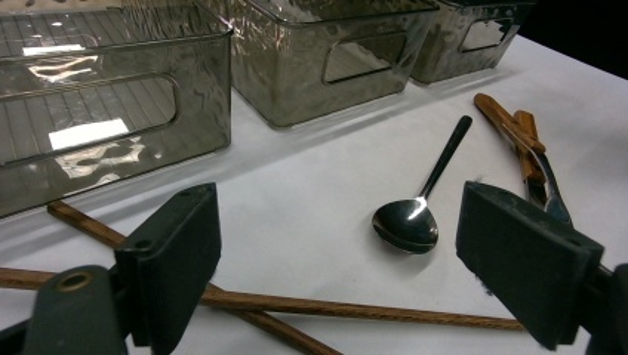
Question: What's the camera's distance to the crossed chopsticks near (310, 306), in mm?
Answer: The crossed chopsticks near (310, 306) sits about 139 millimeters away.

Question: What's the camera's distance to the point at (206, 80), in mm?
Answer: The point at (206, 80) sits about 170 millimeters away.

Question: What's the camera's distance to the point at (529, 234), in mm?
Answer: The point at (529, 234) sits about 69 millimeters away.

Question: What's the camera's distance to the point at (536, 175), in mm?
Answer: The point at (536, 175) sits about 228 millimeters away.

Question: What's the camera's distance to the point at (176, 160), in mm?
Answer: The point at (176, 160) sits about 191 millimeters away.

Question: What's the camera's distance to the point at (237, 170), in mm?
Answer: The point at (237, 170) sits about 200 millimeters away.

